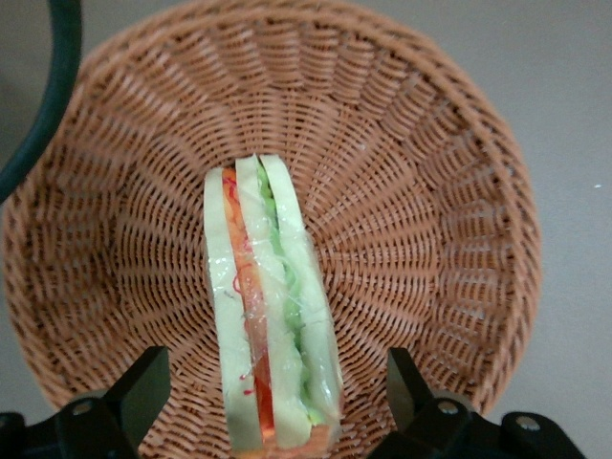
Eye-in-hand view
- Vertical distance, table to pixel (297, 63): 3.0 centimetres
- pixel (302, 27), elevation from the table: 5.1 centimetres
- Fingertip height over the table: 9.6 centimetres
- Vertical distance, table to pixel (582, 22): 0.0 centimetres
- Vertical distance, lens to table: 25.1 centimetres
